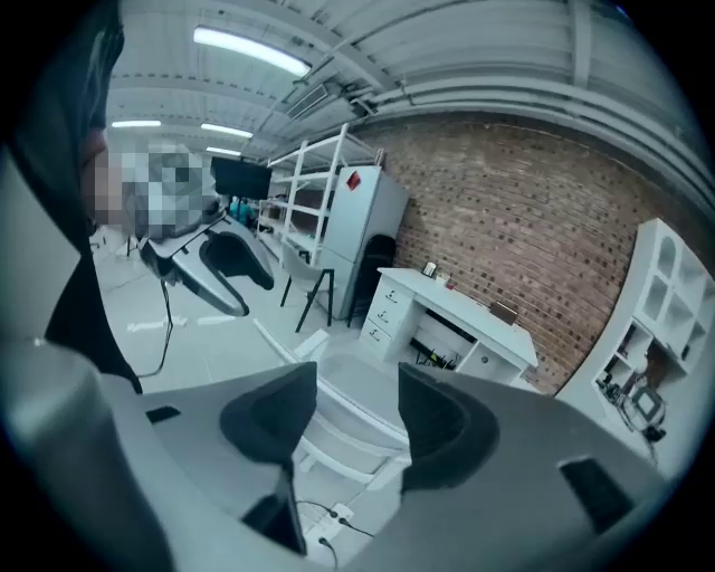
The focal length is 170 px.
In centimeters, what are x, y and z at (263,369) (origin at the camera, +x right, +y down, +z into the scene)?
(-61.2, 56.2, 94.9)

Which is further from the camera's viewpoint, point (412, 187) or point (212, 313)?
point (412, 187)

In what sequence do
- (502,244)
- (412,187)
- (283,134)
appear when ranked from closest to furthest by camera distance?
(502,244)
(412,187)
(283,134)

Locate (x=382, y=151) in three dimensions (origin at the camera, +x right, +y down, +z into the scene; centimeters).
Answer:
(31.1, -158.5, 170.2)

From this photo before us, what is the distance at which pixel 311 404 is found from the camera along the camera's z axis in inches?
3.44

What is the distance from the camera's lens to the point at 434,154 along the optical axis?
1.366 metres

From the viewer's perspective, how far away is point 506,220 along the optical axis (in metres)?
1.034

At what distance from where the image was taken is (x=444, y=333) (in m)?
1.383

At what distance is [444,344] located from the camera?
1408 millimetres

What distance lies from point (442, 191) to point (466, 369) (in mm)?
1647

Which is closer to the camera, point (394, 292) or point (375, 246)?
point (394, 292)

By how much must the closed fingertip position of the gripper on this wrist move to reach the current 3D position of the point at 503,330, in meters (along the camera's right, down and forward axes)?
(0.939, 0.244, 0.743)

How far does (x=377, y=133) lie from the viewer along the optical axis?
180.2 cm

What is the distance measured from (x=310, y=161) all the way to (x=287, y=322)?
263.3 centimetres

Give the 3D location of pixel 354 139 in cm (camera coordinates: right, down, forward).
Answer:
(-2.0, -150.4, 143.4)

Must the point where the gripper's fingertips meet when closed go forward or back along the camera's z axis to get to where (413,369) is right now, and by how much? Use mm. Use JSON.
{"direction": "back", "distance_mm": 24}

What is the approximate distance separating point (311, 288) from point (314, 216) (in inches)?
80.89

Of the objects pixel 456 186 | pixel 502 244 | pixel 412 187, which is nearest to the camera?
pixel 502 244

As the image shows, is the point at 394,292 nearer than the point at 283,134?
Yes

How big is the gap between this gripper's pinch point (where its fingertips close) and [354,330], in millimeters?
1622

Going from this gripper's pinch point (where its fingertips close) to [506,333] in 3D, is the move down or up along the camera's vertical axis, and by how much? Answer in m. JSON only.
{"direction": "down", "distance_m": 0.259}

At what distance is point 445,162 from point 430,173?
0.181 meters

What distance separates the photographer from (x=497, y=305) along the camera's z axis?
103.4cm

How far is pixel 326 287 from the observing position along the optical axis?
4.600 ft

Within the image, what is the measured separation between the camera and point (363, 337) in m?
1.505

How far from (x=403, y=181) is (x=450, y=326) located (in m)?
1.577

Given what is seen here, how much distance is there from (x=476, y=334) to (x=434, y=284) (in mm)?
600
